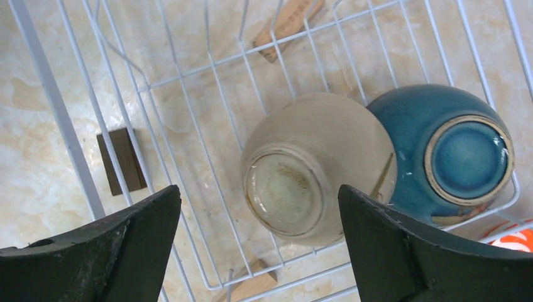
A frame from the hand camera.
Is the rack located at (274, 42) sitting left or right of the fingertips?

Right!

does the gripper's pointing line pass within 5 cm of the dark teal bowl located at (446, 151)
True or false?

False.

Estimate how far the beige bowl located at (314, 166) sits to the left or right of the gripper tips.

Best guess: 3.1 cm to the right.

